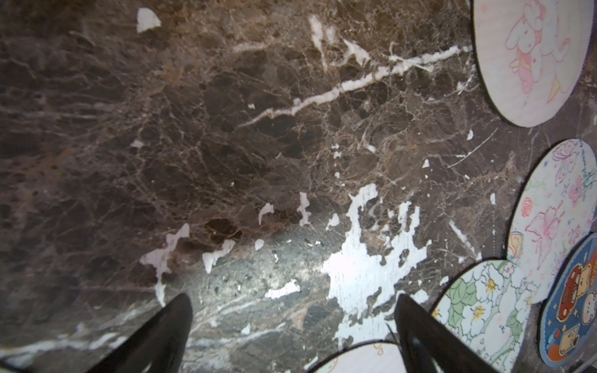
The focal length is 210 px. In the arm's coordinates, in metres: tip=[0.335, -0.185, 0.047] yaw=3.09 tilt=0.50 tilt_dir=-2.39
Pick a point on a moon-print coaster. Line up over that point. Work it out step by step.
Moon-print coaster: pixel (531, 35)
Where the gripper would land: (271, 266)
Error right in the image ≈ 0.235 m
Error up in the image ≈ 0.161 m
Image right, in the arm's axes = (cos(yaw), sin(yaw)) = (cos(3.09), sin(3.09)) = (-0.999, 0.052)
Image up, in the arm's axes = (-sin(yaw), cos(yaw)) = (-0.052, -0.999)
Move = error right * image right + error up * image up = 0.235 * (-0.999, 0.052) + 0.161 * (-0.052, -0.999) = (-0.243, -0.149) m
Goal = tip + move = (0.335, -0.185) + (-0.243, -0.149) = (0.092, -0.334) m
Length of the move = sqrt((-0.243)^2 + (-0.149)^2) = 0.285 m
Lined up before the move (within 0.02 m)? 0.285 >= 0.02, so no
